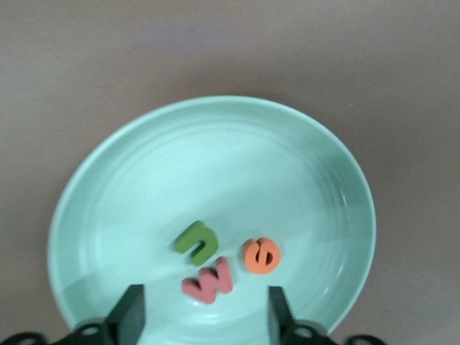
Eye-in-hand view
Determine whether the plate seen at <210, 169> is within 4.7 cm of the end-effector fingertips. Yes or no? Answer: no
